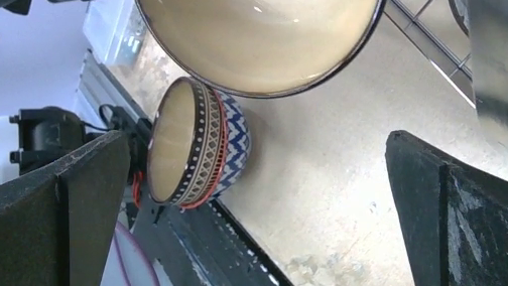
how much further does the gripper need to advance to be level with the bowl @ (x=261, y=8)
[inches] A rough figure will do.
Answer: 4 in
